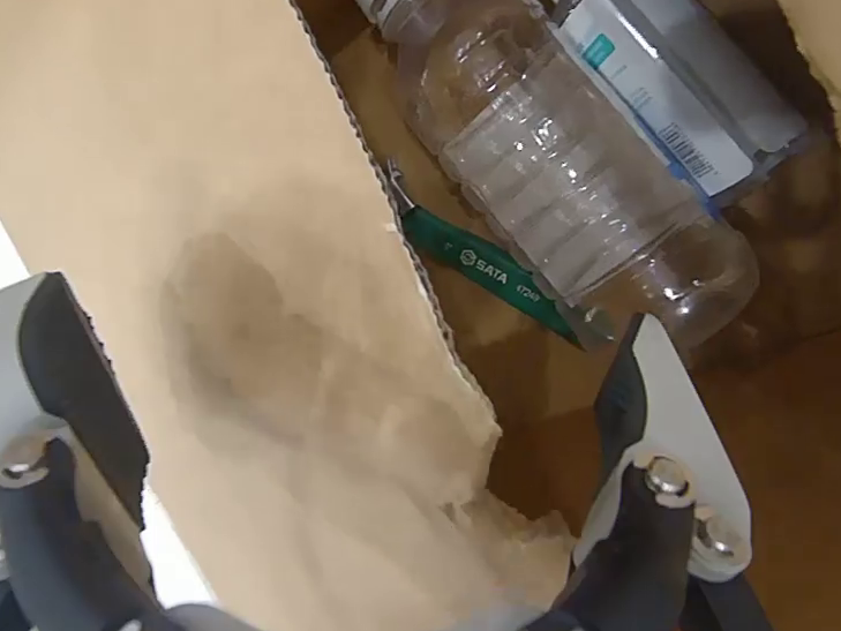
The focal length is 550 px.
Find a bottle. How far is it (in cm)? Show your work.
Pixel: (565, 173)
Endpoints: (474, 204), (601, 93)
Apparent size = √((601 − 474)² + (204 − 93)²) = 169 px
Physical size ≈ 5.6 cm
Depth = focal length × physical size / apparent size = 550 × 5.6 / 169 = 18.2 cm
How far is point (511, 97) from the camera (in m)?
0.188
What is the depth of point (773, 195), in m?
0.209
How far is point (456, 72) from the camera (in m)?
0.193
